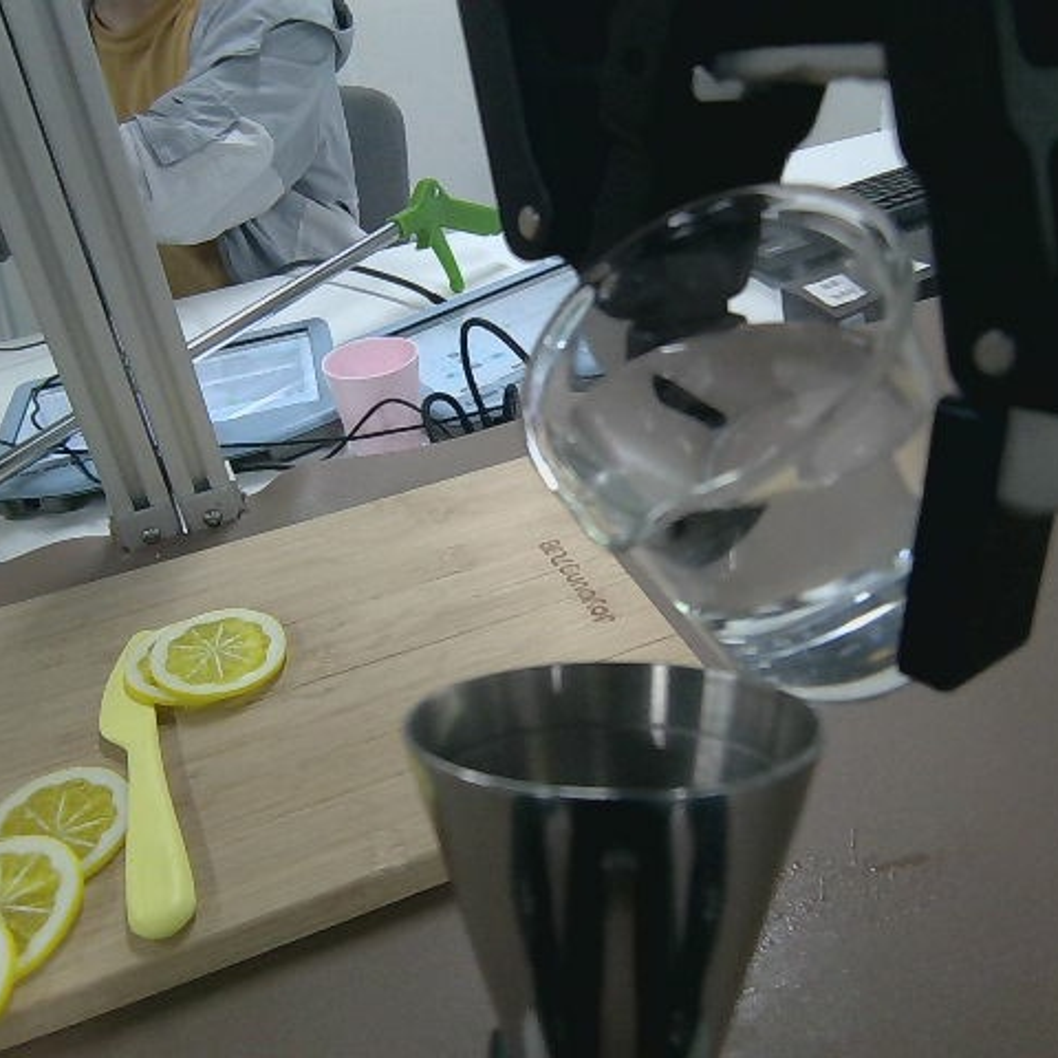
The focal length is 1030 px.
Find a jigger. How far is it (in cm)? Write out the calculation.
Pixel: (616, 803)
Opposite edges: (446, 860), (783, 860)
Apparent span = 783 - 446 = 337 px
Real span ~ 3.5 cm
Distance = focal length * real span / apparent span = 1030 * 3.5 / 337 = 10.7 cm
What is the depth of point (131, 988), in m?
0.33
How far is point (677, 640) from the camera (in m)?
0.43
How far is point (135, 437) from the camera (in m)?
0.53
